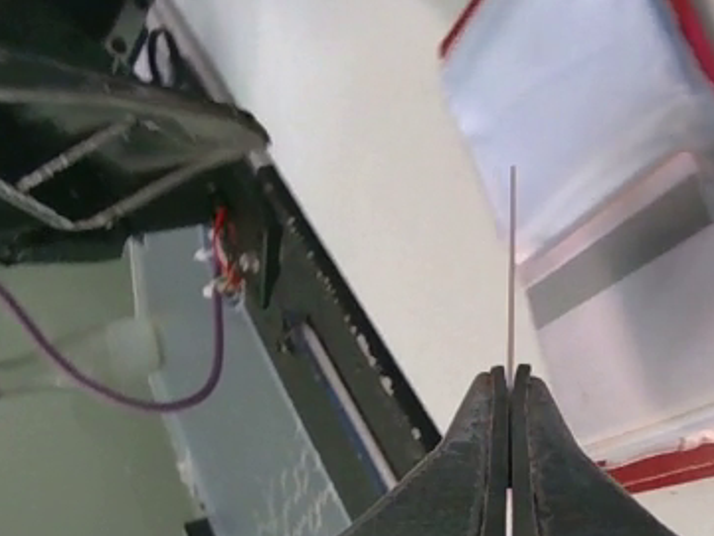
Report the depth value at pixel (157, 202). Reply in plain English.
It's roughly 55.1 centimetres from the lens.
How far back from the lens is pixel (260, 291)? Reply in plain English.
I'd estimate 54.3 centimetres.
I'm trying to figure out if pixel (465, 449) or pixel (659, 72) is closer to the camera. Which? Reply in plain English.
That's pixel (465, 449).
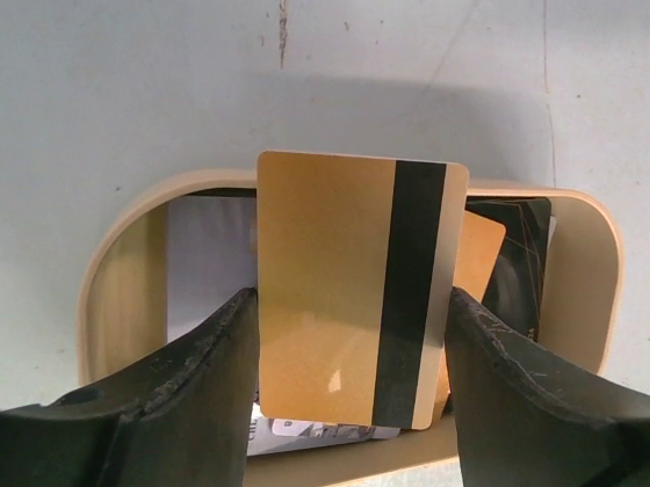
Report the depth value at pixel (268, 6). Reply in plain English.
It's roughly 16.6 centimetres from the lens.
How far back from the lens is pixel (382, 328)? Reply in plain English.
I'd estimate 14.2 centimetres.
I'm trying to figure out if pixel (376, 255) or pixel (644, 372) is closer to the camera. Which? Reply in plain English.
That's pixel (376, 255).
